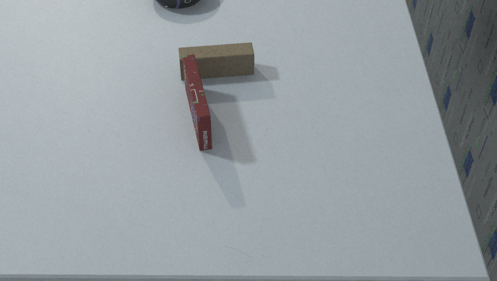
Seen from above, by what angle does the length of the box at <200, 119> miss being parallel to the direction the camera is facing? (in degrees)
13

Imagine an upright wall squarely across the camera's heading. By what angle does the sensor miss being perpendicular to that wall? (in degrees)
44

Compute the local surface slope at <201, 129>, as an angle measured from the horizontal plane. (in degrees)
90

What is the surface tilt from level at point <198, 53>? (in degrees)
0

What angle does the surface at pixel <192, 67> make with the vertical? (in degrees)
90

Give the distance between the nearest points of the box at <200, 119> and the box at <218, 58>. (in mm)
12

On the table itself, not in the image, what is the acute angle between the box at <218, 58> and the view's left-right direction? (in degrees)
8

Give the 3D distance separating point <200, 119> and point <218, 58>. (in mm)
106

